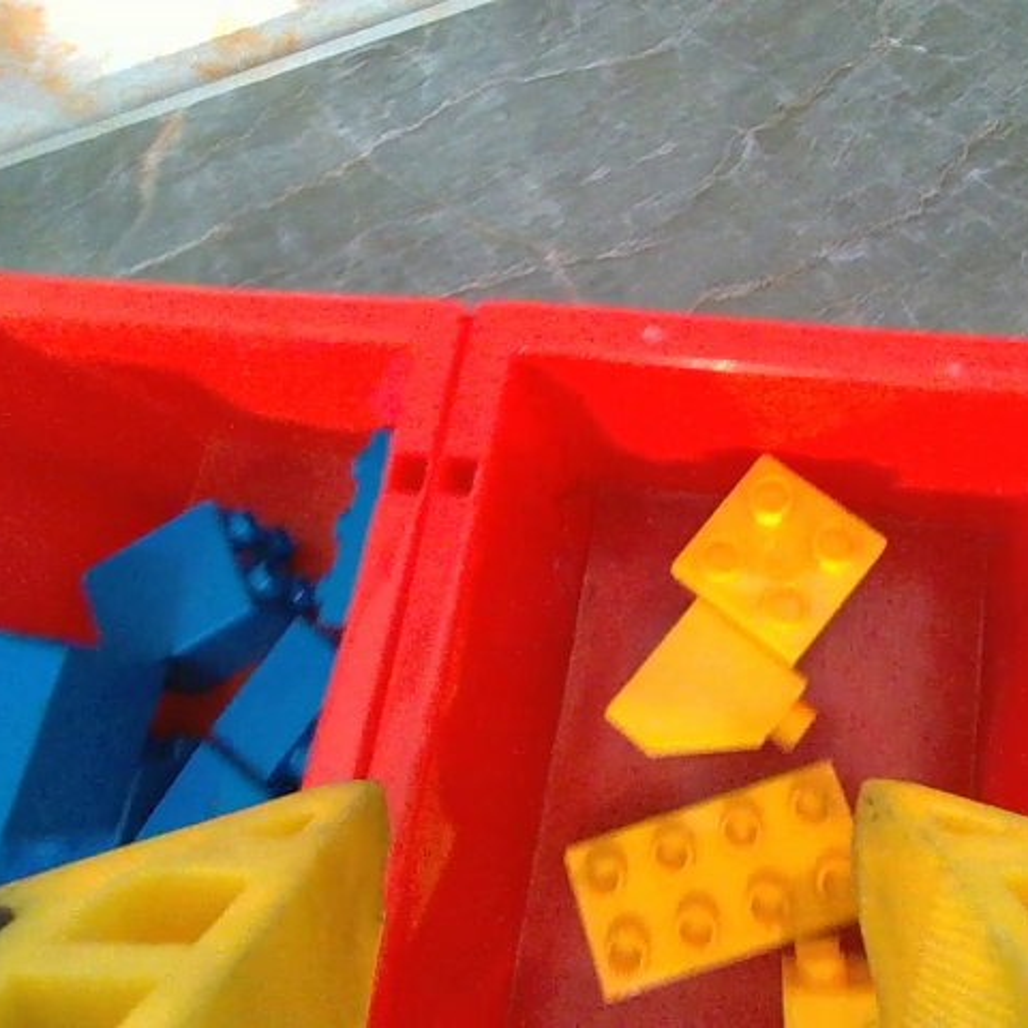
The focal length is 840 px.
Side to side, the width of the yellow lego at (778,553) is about 31 mm.
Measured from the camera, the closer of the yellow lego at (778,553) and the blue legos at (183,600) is the yellow lego.
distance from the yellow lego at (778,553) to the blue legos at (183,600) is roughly 140 mm
